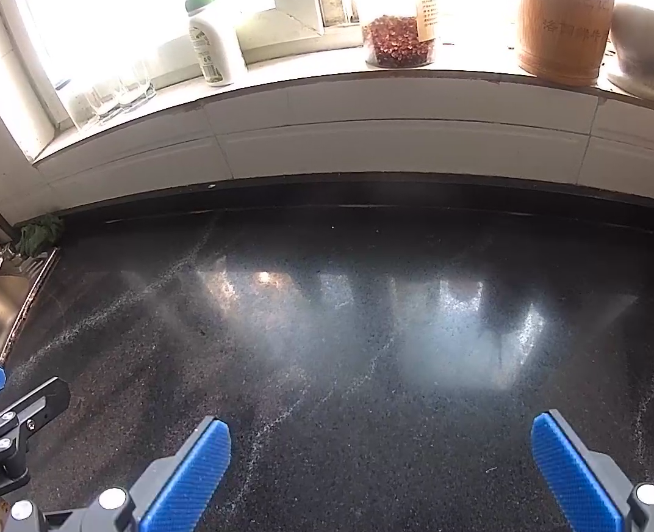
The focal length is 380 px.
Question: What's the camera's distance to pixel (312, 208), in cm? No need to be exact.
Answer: 49 centimeters

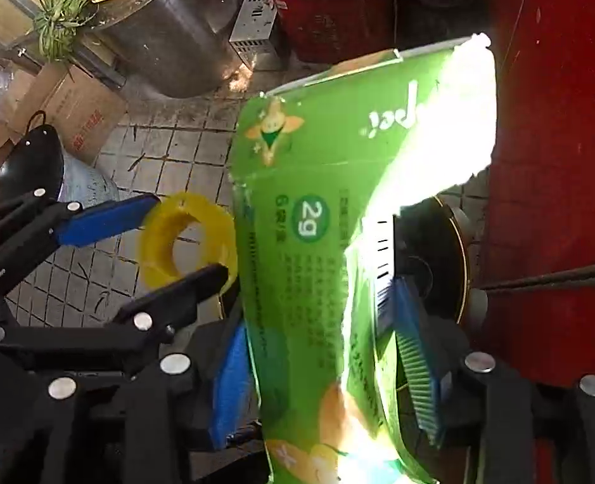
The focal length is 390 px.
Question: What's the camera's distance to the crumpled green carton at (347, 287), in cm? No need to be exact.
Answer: 9 centimeters

